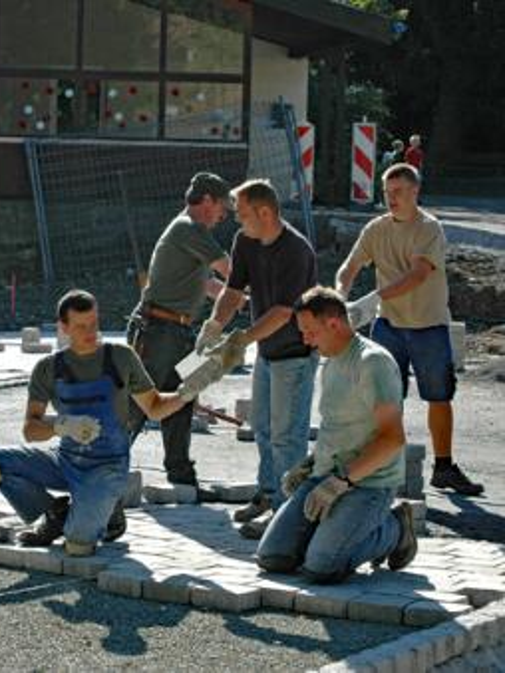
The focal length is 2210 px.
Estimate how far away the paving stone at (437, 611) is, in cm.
875.8
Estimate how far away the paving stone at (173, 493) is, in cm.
1175.0
